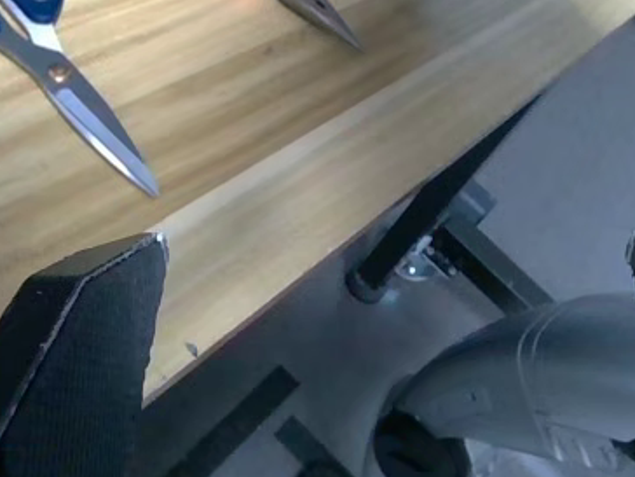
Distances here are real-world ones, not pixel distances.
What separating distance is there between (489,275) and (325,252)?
0.744 metres

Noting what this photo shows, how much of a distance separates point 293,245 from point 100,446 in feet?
0.733

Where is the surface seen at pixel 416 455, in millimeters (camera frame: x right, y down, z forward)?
(80, 176, 566)

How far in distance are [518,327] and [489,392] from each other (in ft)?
0.163

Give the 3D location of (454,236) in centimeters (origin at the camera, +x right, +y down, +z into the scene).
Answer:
(20.3, -0.3, 102.0)

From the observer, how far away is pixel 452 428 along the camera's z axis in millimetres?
518

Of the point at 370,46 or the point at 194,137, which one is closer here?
the point at 194,137

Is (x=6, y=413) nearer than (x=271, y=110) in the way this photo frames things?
Yes

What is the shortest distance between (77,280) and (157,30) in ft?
0.944

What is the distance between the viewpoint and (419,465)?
1.863 feet

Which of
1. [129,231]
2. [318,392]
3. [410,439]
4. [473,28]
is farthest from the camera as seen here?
[318,392]

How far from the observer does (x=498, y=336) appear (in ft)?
1.535

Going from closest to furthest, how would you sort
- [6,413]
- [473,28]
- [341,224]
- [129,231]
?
1. [6,413]
2. [129,231]
3. [341,224]
4. [473,28]

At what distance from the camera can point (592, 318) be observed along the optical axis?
41.7cm

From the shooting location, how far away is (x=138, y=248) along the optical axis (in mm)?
96

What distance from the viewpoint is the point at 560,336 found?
0.422 m

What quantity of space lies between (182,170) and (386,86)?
0.447 ft

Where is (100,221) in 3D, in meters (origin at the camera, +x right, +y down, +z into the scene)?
(-0.087, -0.007, 0.276)

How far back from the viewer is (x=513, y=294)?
97.8cm

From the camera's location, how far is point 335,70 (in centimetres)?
37.1

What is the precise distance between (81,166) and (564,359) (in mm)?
295

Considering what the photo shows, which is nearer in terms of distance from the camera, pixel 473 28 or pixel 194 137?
pixel 194 137

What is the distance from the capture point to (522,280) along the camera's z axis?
3.290ft
